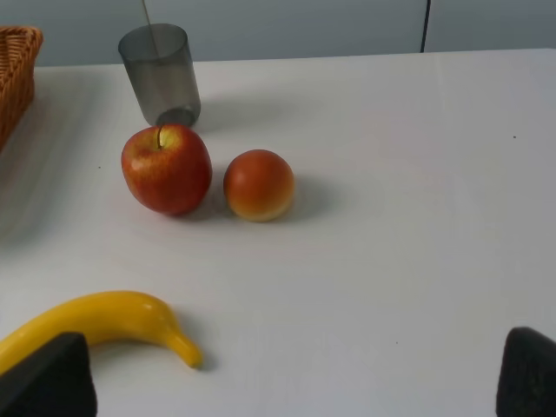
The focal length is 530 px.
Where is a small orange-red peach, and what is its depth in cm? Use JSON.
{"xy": [259, 184], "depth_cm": 45.5}
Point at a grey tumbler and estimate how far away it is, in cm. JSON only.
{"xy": [161, 73], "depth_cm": 52.2}
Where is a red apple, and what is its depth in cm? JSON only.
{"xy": [167, 169], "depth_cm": 45.2}
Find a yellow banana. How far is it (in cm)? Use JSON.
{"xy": [105, 322], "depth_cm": 39.1}
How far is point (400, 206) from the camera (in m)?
0.49
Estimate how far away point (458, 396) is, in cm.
37.1
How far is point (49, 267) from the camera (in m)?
0.46
